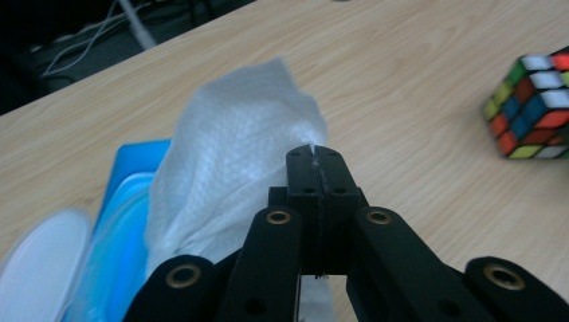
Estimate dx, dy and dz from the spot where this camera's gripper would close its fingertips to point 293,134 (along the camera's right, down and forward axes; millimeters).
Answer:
(-6, -18, 21)

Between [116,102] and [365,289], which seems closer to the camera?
[365,289]

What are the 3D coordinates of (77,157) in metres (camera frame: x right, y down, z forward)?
(-0.209, -0.003, 0.293)

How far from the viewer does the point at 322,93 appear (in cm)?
30.4

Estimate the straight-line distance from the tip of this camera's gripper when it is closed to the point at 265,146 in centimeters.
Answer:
3.0

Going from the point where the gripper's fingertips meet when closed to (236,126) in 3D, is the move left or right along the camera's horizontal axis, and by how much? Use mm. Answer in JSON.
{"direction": "left", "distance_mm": 33}

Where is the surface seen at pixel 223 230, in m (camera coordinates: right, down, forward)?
(-0.025, 0.029, 0.121)

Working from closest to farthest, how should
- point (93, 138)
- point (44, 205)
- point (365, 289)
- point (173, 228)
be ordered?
1. point (365, 289)
2. point (173, 228)
3. point (44, 205)
4. point (93, 138)

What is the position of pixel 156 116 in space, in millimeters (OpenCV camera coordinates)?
(-138, -49, 315)

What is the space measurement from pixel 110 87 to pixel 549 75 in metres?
0.43

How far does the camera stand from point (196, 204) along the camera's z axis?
12.4 centimetres

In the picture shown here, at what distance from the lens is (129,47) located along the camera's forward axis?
5.032ft

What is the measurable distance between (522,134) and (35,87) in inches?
59.49

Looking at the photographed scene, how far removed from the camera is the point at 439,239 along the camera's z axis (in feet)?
0.67

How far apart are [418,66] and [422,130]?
0.09 m

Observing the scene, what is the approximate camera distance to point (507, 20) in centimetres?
33.9

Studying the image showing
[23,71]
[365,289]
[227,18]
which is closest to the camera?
[365,289]

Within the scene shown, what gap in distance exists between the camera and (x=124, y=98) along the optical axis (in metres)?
0.34

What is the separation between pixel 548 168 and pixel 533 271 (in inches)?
3.53

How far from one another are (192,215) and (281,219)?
0.205 feet

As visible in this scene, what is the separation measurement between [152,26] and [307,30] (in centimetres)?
153.0

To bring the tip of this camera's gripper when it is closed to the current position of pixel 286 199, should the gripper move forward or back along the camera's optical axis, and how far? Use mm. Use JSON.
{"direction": "back", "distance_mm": 23}

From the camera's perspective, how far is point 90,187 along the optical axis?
26.8cm

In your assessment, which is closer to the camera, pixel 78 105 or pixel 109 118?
pixel 109 118

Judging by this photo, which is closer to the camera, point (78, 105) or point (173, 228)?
point (173, 228)

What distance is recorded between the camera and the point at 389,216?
74 millimetres

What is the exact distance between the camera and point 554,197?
0.690 feet
